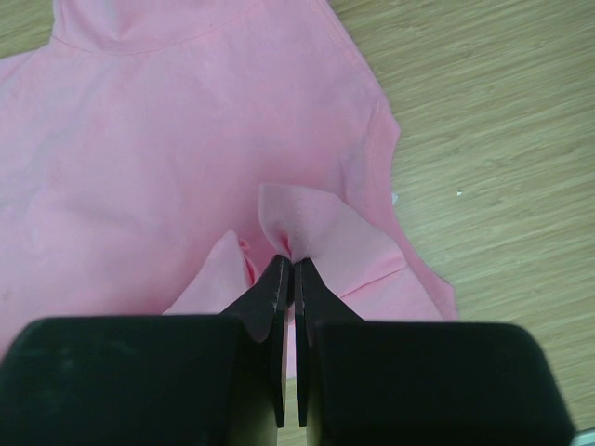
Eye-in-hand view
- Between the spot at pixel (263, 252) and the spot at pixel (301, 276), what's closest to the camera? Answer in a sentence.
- The closer one is the spot at pixel (301, 276).
